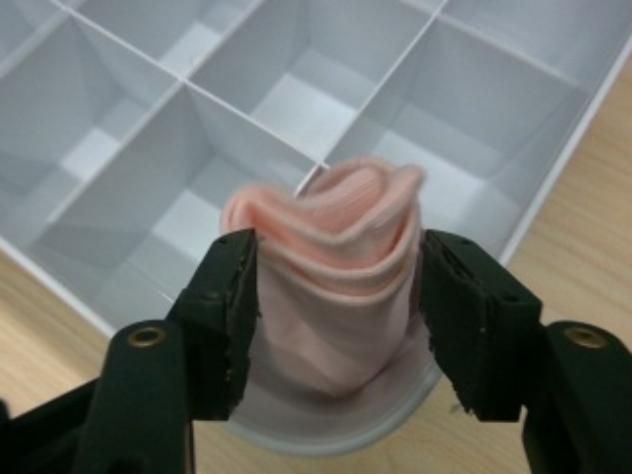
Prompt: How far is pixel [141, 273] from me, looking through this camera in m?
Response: The distance from the camera to pixel [141, 273] is 0.189 metres.

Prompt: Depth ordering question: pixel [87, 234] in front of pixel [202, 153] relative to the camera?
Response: yes

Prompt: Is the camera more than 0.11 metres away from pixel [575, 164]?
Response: yes

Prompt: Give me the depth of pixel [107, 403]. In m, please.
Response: The depth of pixel [107, 403] is 0.052 metres.

